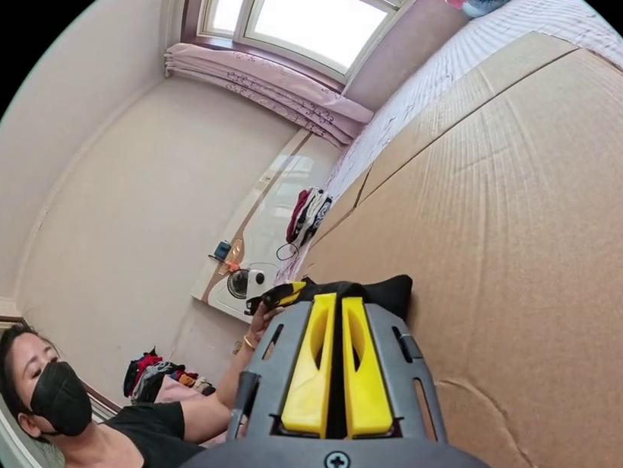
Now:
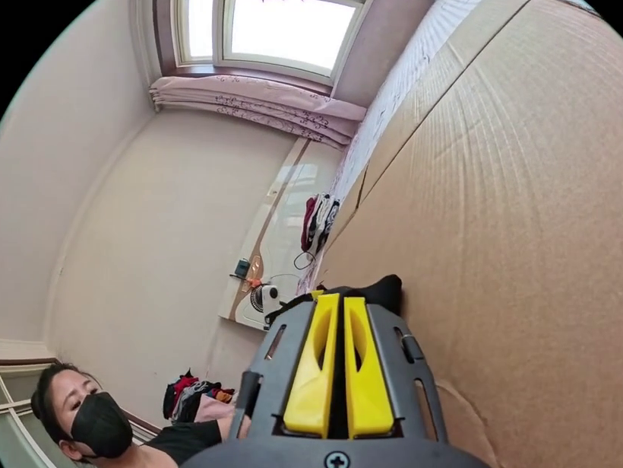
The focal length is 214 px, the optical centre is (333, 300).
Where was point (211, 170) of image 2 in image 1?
[207, 146]
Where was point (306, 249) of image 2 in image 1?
[291, 240]
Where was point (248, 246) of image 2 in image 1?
[231, 229]
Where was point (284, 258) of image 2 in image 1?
[266, 247]
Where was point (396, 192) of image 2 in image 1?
[406, 197]
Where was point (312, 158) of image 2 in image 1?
[310, 152]
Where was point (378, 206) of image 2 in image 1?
[383, 208]
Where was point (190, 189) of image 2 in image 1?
[182, 162]
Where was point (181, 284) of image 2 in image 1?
[157, 258]
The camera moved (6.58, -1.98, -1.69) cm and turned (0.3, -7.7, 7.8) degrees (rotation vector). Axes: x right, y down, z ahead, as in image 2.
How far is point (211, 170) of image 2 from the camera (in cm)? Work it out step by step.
In image 1: (207, 146)
Lens distortion: too large to triangulate
Estimated depth ≈ 296.4 cm
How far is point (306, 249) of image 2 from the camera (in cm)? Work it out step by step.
In image 1: (291, 240)
Lens distortion: small
Corrected for the turn = (291, 240) rotated by (-0.3, 7.7, -7.8) degrees = (313, 247)
Disparity in x = 313 - 306 = 7 px, too small to triangulate
Estimated depth ≈ 244.1 cm
